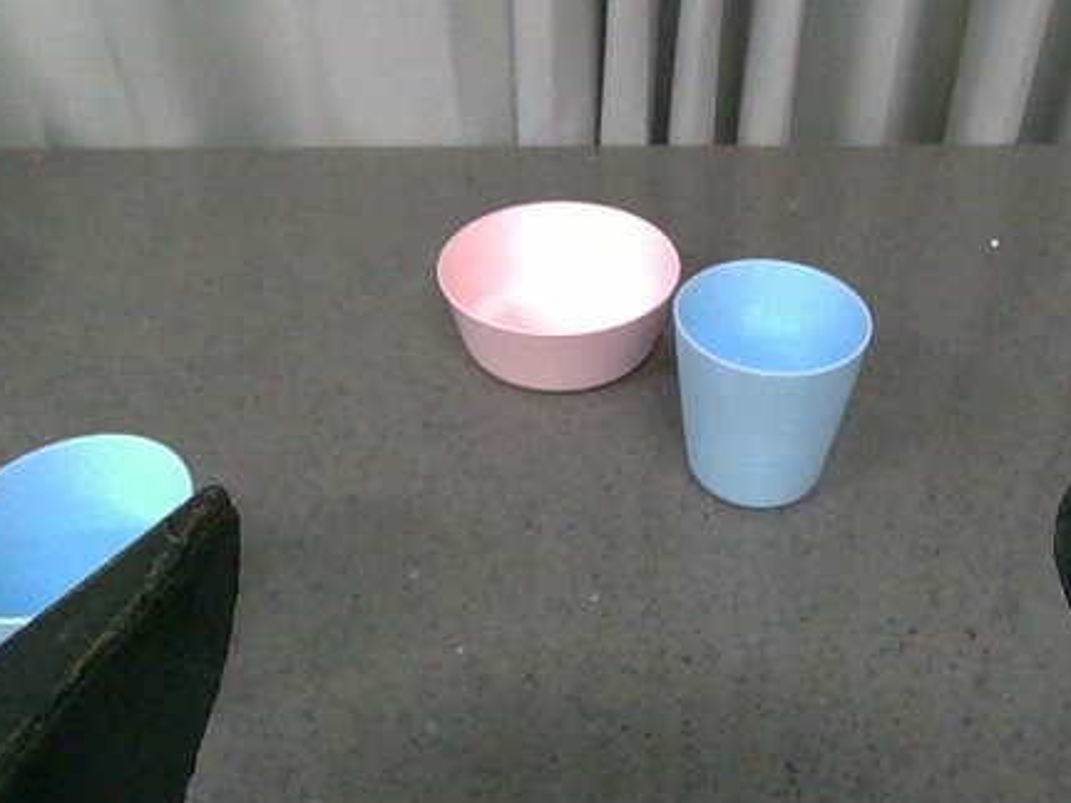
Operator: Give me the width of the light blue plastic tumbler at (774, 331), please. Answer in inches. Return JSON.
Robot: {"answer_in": 2.6}
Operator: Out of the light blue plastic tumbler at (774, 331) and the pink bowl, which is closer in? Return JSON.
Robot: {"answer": "light blue plastic tumbler"}
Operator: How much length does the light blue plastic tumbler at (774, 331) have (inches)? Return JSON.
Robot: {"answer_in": 4.1}
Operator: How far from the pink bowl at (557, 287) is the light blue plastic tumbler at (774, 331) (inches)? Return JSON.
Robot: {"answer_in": 5.8}
